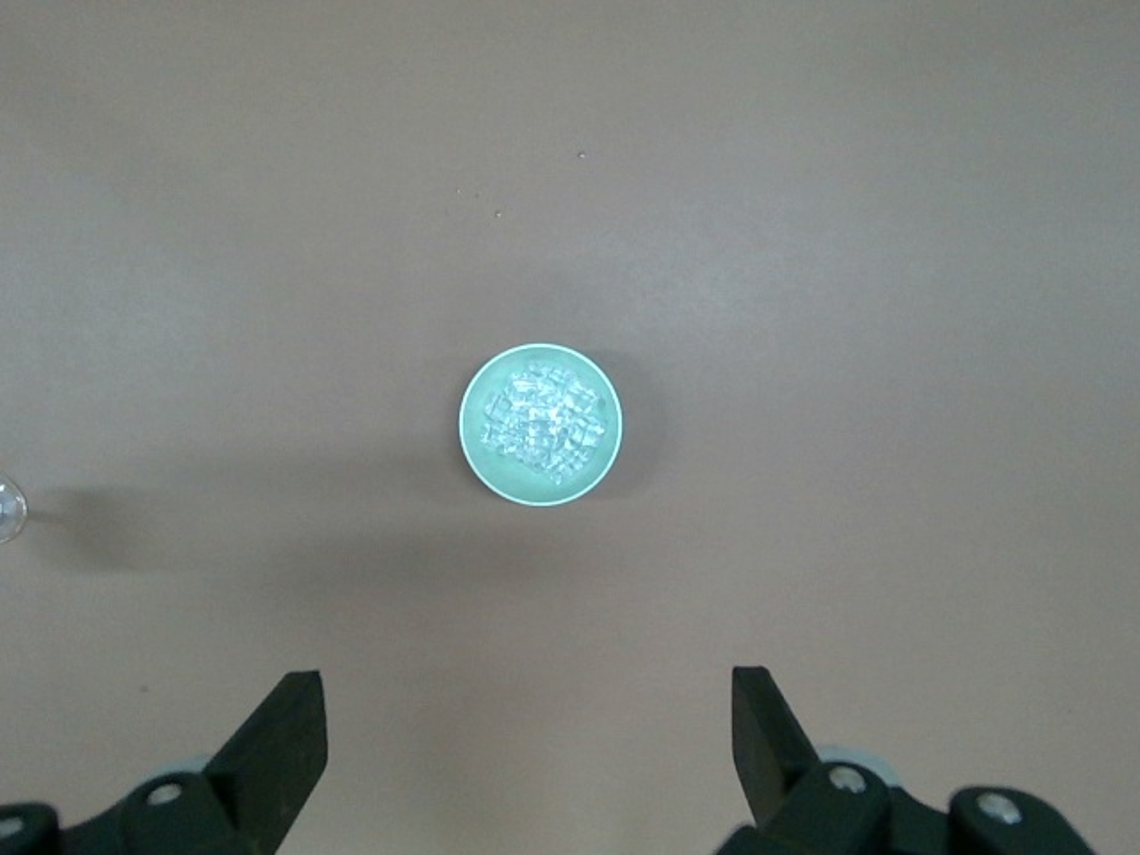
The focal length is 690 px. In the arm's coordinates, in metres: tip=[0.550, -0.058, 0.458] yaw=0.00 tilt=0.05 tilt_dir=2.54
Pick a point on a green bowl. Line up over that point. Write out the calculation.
Green bowl: pixel (508, 476)
Where the gripper would land: (576, 453)
Gap right in the picture ≈ -0.058 m
Gap up in the picture ≈ -0.019 m
Picture right, in the arm's axes = (cos(yaw), sin(yaw)) = (cos(0.00), sin(0.00)) = (1.000, 0.000)
Picture up, in the arm's axes = (-sin(yaw), cos(yaw)) = (0.000, 1.000)
Move = gap right * picture right + gap up * picture up = -0.058 * (1.000, 0.000) + (-0.019) * (0.000, 1.000) = (-0.058, -0.019) m
Goal = tip + move = (0.550, -0.058) + (-0.058, -0.019) = (0.492, -0.077) m
Distance to move = sqrt((-0.058)^2 + (-0.019)^2) = 0.061 m
Already lined up (within 0.02 m)? 0.061 >= 0.02, so no
